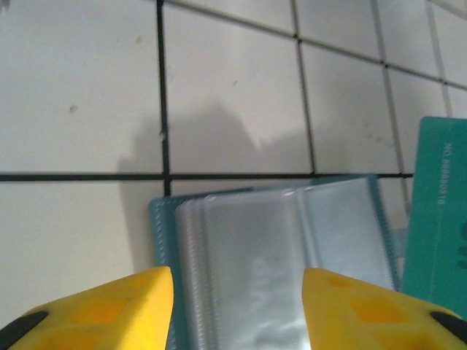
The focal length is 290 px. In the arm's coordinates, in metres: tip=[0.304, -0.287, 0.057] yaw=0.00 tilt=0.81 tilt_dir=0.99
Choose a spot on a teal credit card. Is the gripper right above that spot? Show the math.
Teal credit card: pixel (435, 270)
Going straight down, the gripper lands at: (187, 267)
Gap right in the picture ~ 0.087 m
Gap up in the picture ~ 0.000 m
Picture right, in the arm's axes = (cos(yaw), sin(yaw)) = (cos(0.00), sin(0.00)) = (1.000, 0.000)
Picture up, in the arm's axes = (-sin(yaw), cos(yaw)) = (0.000, 1.000)
Move = gap right * picture right + gap up * picture up = 0.087 * (1.000, 0.000) + 0.000 * (0.000, 1.000) = (0.087, 0.000) m
Target = tip + move = (0.304, -0.287) + (0.087, 0.000) = (0.391, -0.287) m
Length of the move = sqrt(0.087**2 + 0.000**2) = 0.087 m
Lined up (within 0.02 m)? 0.087 >= 0.02, so no
